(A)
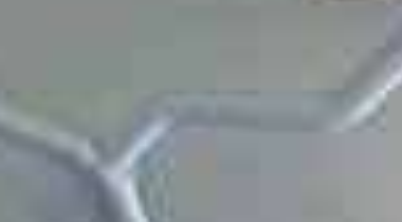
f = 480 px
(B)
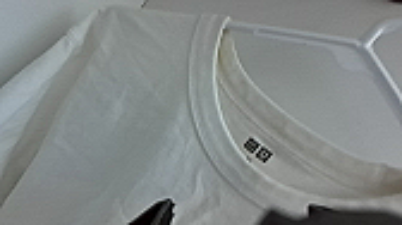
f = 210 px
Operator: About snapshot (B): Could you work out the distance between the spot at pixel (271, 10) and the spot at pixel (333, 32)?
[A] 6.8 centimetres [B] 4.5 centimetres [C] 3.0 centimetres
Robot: [A]
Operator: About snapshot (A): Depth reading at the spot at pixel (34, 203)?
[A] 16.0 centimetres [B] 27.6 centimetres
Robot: [A]
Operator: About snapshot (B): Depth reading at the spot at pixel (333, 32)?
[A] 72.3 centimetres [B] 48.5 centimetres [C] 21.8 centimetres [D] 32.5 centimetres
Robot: [C]
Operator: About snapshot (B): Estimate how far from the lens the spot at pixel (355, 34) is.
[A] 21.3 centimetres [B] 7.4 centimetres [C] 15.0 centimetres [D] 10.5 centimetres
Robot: [A]
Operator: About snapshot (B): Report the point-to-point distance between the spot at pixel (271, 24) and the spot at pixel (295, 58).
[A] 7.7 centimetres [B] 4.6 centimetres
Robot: [B]
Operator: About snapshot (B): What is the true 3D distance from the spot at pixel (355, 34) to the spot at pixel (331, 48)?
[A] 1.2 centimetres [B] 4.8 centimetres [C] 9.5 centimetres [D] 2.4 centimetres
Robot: [D]
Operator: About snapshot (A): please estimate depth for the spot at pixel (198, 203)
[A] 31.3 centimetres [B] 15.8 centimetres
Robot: [B]
